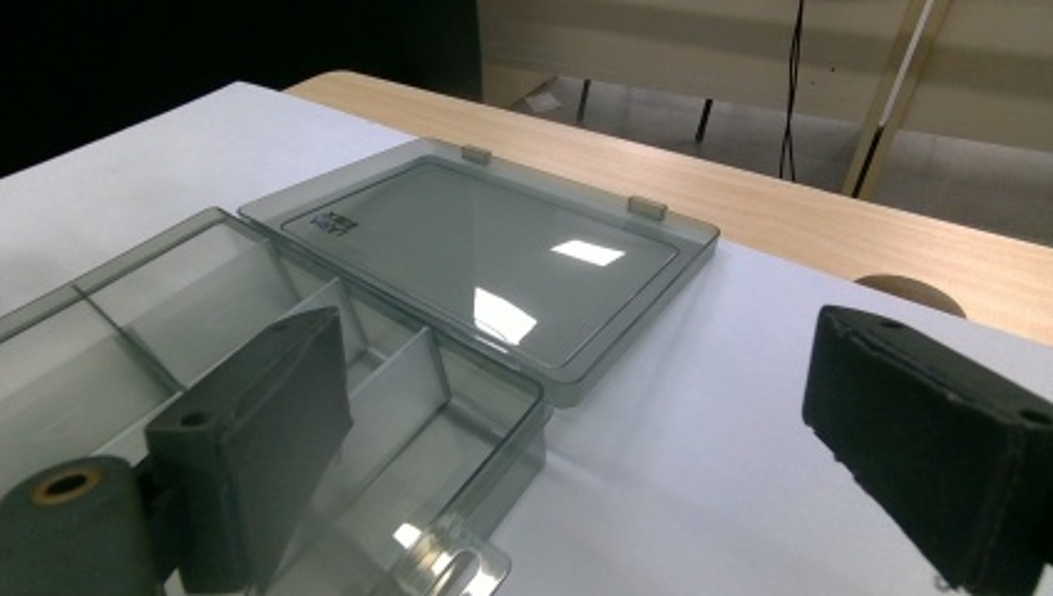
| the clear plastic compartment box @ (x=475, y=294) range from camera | 252 millimeters. |
